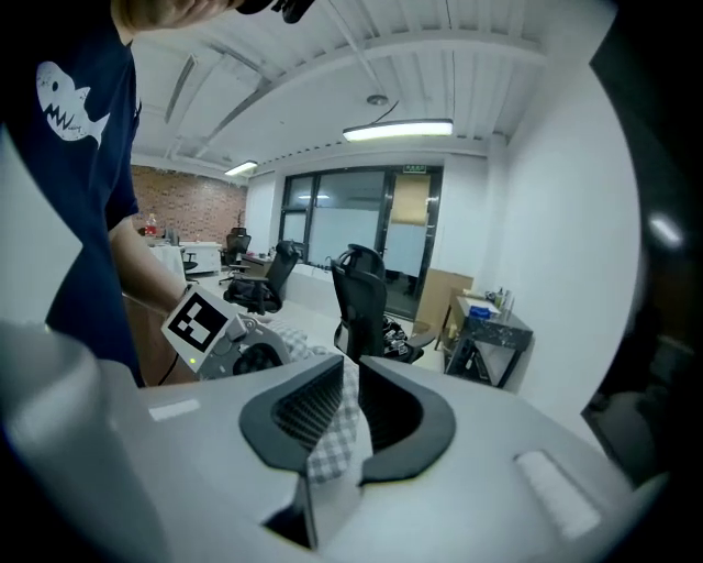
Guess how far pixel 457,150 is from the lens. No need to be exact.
Looks like 1.74 metres.
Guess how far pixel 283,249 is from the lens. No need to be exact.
Looks like 1.71 metres.
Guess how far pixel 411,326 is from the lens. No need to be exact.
Looks like 2.54 metres.
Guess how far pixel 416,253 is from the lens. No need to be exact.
Looks like 2.59 metres.
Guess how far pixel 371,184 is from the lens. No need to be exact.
Looks like 2.80 metres.
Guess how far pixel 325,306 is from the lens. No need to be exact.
Looks like 2.59 metres.
